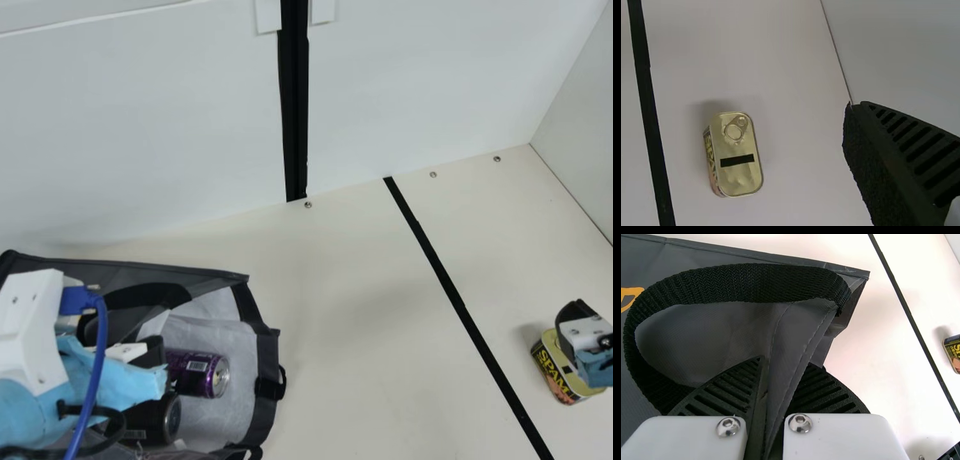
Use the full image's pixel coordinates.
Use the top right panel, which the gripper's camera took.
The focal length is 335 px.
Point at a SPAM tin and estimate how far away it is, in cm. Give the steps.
Pixel: (734, 175)
Edge pixels: (724, 113), (739, 195)
Size in pixels = √((739 − 724)² + (195 − 113)²) = 83 px
Actual size ≈ 9.9 cm
Distance = focal length × actual size ÷ size in pixels = 335 × 9.9 ÷ 83 = 40.0 cm
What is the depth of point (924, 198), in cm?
7.0
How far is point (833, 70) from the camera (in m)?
0.545
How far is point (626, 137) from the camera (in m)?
0.406
